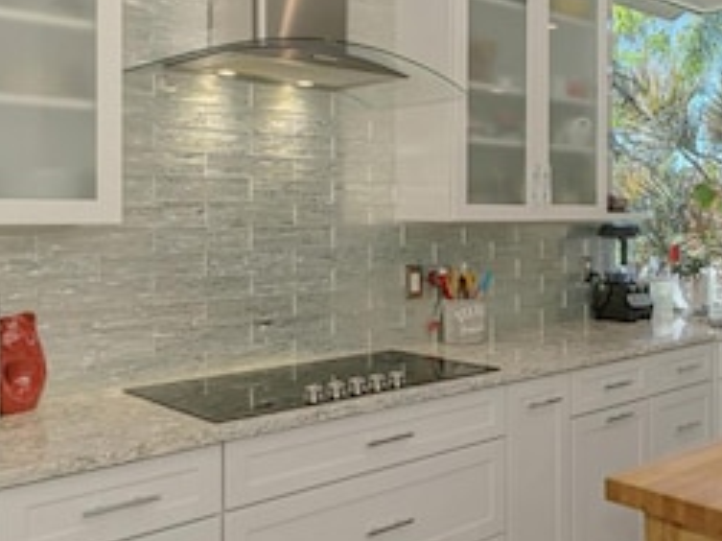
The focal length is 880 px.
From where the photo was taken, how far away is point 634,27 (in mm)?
4218

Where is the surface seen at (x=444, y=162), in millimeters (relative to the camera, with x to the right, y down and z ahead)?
(297, -369, 3001)

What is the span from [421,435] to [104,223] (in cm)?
98

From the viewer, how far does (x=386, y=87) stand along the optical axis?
2.92m

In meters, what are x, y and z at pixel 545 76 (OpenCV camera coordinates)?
(0.70, -0.73, 3.22)

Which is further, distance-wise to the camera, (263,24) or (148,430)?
(263,24)

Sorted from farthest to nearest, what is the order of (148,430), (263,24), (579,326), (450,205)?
1. (579,326)
2. (450,205)
3. (263,24)
4. (148,430)

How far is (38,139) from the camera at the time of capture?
2.24 m

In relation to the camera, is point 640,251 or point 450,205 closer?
point 450,205

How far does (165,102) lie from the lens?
2.65m

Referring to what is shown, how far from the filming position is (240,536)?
85.2 inches

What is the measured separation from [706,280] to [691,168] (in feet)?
2.08

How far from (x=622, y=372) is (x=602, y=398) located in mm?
135

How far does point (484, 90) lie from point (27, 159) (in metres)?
1.51

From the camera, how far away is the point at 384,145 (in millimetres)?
3120

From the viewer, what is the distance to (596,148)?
135 inches

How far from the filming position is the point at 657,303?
13.8 feet

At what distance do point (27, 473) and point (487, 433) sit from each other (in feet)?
4.14

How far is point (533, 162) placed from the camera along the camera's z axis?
10.5 ft

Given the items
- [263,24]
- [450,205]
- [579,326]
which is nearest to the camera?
[263,24]

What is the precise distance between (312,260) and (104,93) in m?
0.91

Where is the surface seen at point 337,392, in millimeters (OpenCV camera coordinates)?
(-40, 312, 2354)

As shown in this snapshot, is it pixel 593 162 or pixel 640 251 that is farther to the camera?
pixel 640 251
